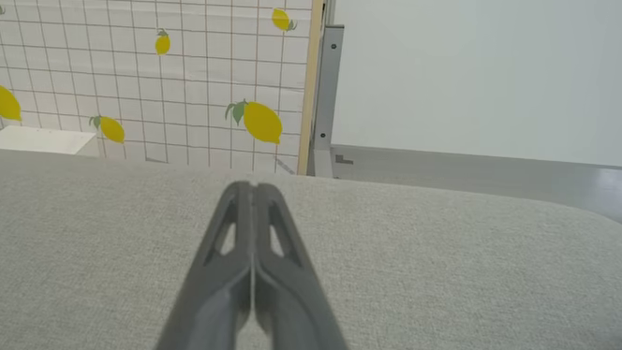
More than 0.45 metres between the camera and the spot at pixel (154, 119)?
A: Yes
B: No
A
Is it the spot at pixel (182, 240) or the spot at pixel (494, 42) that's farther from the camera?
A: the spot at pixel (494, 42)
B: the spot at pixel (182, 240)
A
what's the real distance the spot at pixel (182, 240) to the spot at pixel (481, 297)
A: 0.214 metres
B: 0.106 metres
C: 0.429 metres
A
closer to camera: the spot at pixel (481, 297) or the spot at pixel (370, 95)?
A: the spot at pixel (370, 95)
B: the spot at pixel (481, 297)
B
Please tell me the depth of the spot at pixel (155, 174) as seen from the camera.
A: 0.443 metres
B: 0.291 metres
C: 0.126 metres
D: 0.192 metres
A
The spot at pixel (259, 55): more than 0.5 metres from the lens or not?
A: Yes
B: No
A
